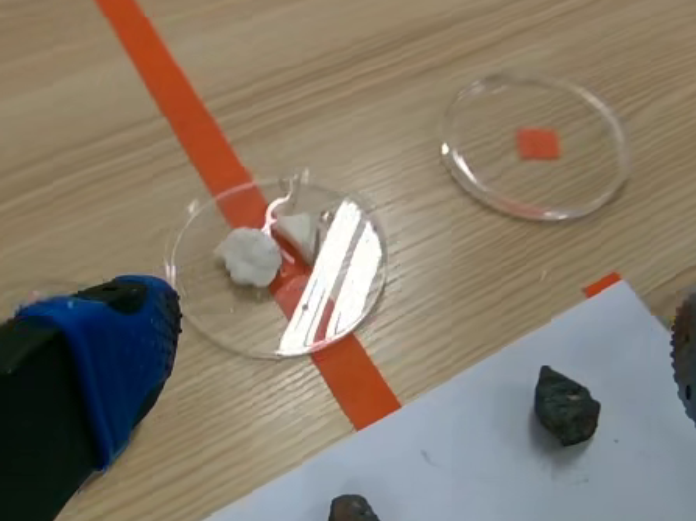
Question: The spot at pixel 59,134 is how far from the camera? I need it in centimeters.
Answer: 29.9

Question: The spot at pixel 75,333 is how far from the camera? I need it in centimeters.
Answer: 8.5

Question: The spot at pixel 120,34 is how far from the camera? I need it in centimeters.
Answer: 34.1

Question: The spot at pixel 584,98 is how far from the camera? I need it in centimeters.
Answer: 32.7

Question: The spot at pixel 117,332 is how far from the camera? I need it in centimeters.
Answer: 9.3

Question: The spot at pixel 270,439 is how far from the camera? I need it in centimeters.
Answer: 22.0

